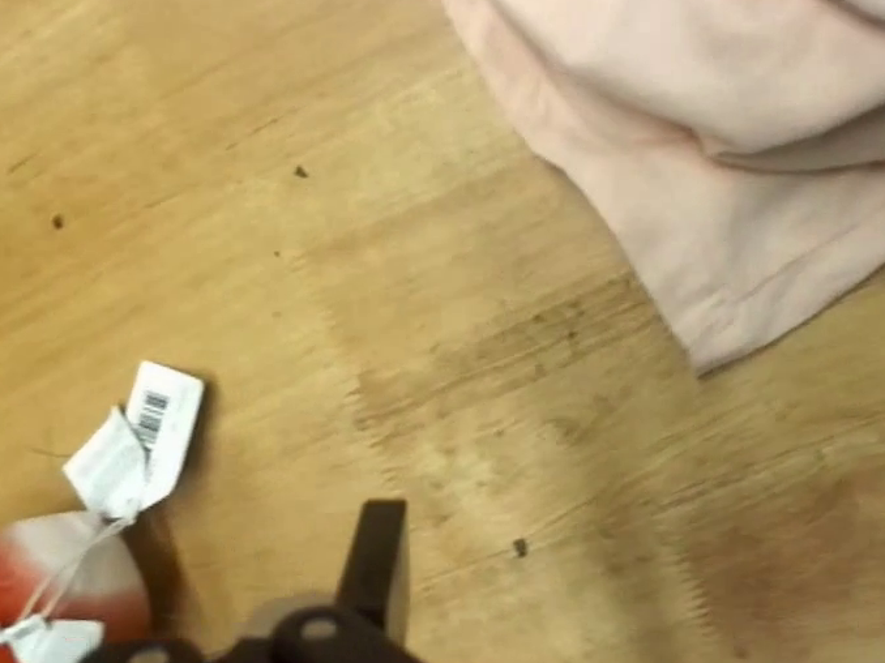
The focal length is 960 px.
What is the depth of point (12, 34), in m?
0.329
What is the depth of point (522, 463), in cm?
31.6
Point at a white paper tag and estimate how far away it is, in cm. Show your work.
Location: (102, 467)
Edges: (86, 505), (141, 443)
Size in pixels = √((141 − 86)² + (505 − 443)²) = 83 px
True size ≈ 3.1 cm
Depth = focal length × true size ÷ size in pixels = 960 × 3.1 ÷ 83 = 35.9 cm
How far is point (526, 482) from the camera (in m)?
0.316
